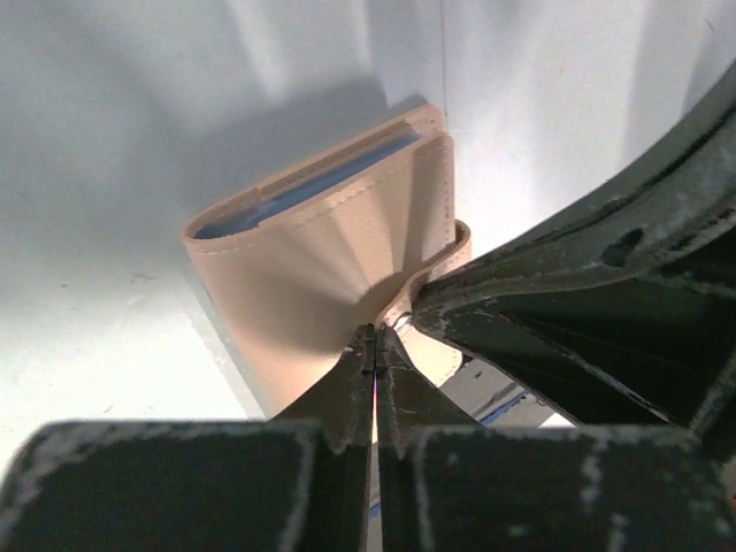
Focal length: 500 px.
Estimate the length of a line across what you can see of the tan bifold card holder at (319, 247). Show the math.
Physical span ≈ 8.1 cm
Opposite edges: (229, 336), (467, 229)
Span in the image = √((467 − 229)² + (336 − 229)²) = 261 px
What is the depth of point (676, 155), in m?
0.10
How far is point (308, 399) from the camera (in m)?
0.09
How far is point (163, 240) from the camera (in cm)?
11.6
